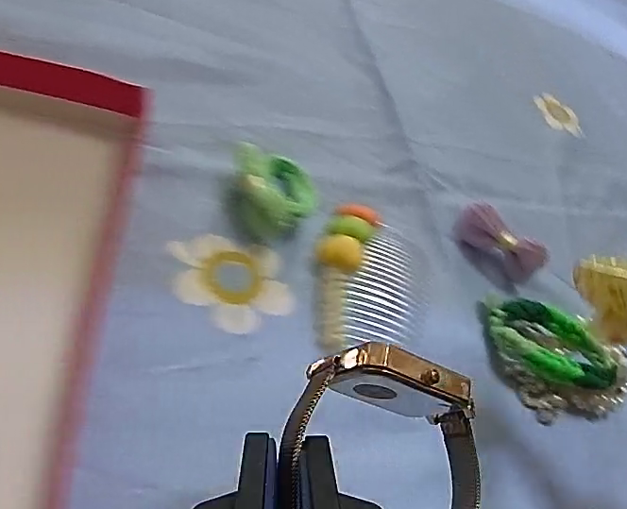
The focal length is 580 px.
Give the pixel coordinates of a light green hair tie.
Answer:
(273, 189)

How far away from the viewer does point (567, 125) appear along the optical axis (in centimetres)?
44.3

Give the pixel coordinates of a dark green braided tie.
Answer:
(547,345)

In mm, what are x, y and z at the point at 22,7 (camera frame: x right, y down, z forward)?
(-158, -141, 273)

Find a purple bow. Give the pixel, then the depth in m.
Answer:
[501, 246], 0.293 m

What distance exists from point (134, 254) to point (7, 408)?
0.080 metres

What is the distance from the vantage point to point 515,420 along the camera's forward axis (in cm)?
25.2

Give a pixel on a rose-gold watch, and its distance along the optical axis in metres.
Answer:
[396, 387], 0.130 metres

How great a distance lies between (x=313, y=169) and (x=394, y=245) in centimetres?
5.5

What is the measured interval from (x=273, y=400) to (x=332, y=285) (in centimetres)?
5.8

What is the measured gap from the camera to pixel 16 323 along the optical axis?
185 mm

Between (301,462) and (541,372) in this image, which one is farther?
(541,372)

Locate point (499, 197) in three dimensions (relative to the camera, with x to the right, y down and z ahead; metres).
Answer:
(0.113, -0.036, 0.341)

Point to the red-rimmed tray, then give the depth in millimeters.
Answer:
(102, 247), 215 millimeters

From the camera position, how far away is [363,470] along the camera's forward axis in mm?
208

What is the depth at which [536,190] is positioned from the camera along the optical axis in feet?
1.205

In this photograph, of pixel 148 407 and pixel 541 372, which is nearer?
pixel 148 407

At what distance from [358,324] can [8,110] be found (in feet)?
0.601

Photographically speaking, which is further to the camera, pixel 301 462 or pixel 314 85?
pixel 314 85

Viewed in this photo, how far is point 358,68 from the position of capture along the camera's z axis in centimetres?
35.2

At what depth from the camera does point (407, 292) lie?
26.7cm

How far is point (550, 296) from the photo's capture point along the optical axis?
0.313 metres
